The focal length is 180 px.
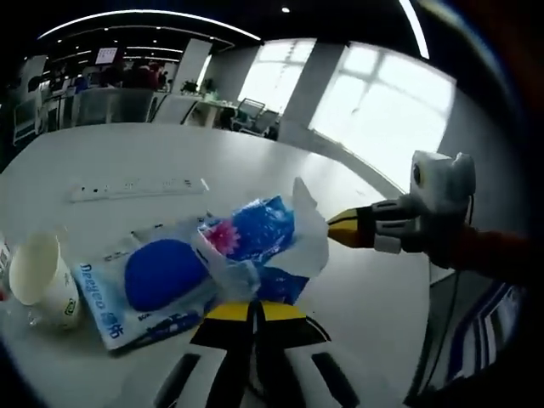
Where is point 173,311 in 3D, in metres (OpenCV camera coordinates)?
(-0.096, 0.102, 0.148)

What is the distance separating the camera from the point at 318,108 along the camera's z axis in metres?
2.125

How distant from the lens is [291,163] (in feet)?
2.007

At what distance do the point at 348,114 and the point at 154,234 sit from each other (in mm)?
2356

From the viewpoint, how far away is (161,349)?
11.5 centimetres

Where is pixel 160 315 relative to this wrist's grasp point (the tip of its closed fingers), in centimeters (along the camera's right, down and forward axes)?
(-10.6, 5.4, 1.3)

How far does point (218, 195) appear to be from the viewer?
33.3 centimetres

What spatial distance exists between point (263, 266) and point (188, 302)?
0.115 m

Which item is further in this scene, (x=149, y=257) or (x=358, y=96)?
(x=358, y=96)

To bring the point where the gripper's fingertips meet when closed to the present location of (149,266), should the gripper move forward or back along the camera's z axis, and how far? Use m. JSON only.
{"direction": "forward", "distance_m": 0.045}

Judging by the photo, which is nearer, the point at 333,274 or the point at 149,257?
the point at 149,257

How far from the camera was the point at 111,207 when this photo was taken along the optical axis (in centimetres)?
21.5

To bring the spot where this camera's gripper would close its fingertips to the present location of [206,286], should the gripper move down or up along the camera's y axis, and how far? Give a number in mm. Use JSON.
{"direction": "down", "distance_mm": 33}

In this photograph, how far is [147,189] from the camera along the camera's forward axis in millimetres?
279

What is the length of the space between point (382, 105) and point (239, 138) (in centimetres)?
182.2

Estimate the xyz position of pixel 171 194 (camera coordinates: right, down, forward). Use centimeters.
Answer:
(-17.2, -3.4, 29.2)

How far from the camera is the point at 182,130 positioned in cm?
57.1

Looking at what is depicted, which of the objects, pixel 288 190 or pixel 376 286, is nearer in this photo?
pixel 376 286

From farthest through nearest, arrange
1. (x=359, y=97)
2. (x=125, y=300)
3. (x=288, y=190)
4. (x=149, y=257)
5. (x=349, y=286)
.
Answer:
1. (x=359, y=97)
2. (x=288, y=190)
3. (x=349, y=286)
4. (x=149, y=257)
5. (x=125, y=300)

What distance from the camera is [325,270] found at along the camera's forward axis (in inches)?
10.69

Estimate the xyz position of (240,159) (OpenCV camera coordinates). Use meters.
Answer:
(-0.074, -0.154, 0.499)

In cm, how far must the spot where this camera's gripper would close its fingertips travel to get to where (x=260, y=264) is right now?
2.4

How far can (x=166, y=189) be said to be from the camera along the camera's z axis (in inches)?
11.69

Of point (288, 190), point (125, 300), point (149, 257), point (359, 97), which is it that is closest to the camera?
point (125, 300)

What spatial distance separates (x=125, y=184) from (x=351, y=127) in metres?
2.272

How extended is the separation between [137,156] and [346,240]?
0.474 m

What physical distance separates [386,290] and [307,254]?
0.297 metres
